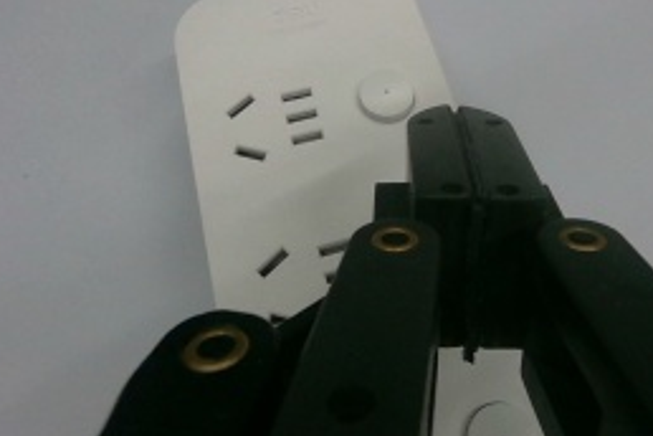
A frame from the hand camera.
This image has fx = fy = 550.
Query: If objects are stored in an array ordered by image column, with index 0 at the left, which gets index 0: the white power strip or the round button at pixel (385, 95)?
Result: The white power strip.
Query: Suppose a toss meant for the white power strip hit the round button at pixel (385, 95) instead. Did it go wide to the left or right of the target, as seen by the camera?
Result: Right.
